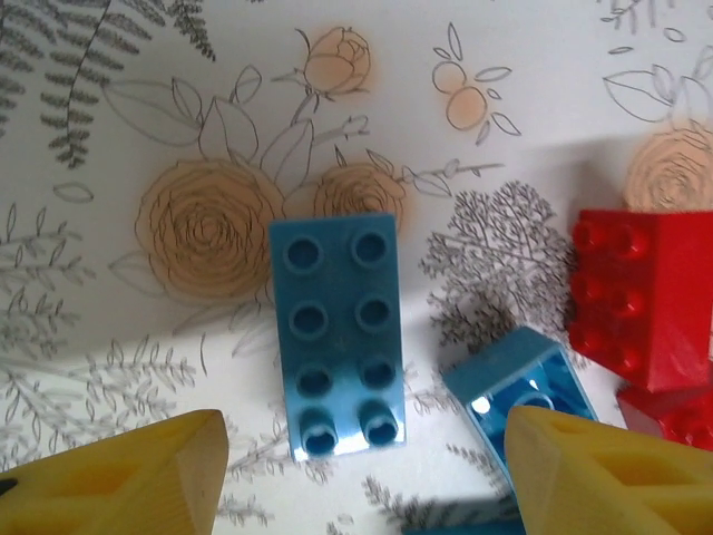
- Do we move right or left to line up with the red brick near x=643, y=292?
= right
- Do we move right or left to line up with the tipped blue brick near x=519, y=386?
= right
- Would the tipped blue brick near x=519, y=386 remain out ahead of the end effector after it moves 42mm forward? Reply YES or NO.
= NO
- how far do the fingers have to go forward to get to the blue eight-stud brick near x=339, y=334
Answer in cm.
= 2.1
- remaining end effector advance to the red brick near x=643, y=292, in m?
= 0.031
